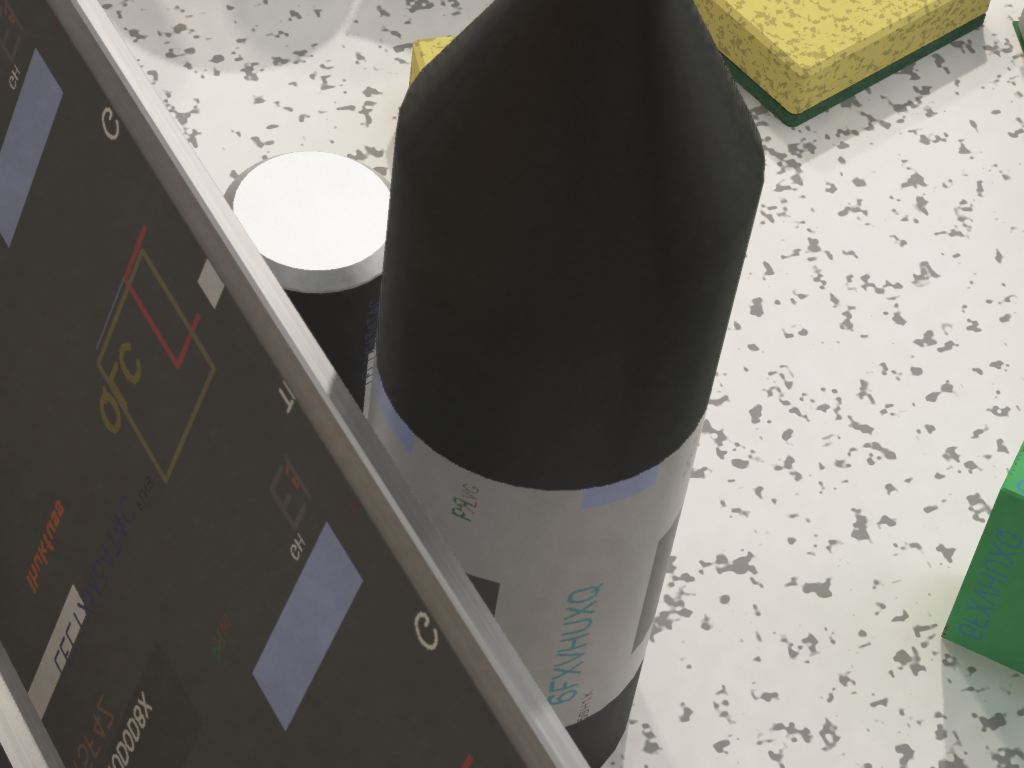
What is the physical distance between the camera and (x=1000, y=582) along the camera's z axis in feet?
2.648

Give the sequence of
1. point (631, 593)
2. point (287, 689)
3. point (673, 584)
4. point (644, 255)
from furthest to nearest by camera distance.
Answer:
point (673, 584) → point (631, 593) → point (287, 689) → point (644, 255)

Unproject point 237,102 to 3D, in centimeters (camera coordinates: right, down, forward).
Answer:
(-9.8, -10.1, 95.6)

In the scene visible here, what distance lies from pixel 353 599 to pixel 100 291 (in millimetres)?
132

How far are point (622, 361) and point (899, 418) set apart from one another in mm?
285

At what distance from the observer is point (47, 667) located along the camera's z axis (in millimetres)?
756

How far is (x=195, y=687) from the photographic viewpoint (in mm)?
691

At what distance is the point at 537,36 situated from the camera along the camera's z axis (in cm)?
58.9

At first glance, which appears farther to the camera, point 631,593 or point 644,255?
point 631,593

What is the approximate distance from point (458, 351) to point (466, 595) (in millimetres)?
67

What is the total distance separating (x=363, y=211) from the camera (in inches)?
29.38

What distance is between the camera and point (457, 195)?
23.92 inches

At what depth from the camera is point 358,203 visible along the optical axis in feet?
2.454

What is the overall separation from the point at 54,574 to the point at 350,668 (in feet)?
0.482

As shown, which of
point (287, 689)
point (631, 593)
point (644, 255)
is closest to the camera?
point (644, 255)

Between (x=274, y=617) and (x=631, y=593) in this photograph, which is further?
(x=631, y=593)

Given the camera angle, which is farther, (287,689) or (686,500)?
(686,500)

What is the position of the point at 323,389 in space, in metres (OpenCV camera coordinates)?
(-0.044, 0.001, 0.630)

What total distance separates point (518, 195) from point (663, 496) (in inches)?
4.78

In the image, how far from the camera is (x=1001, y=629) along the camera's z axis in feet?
2.697

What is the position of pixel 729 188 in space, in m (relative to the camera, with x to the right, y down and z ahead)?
(0.050, -0.045, 0.614)

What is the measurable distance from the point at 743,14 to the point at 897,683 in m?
0.270

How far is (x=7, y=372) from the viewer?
757 millimetres
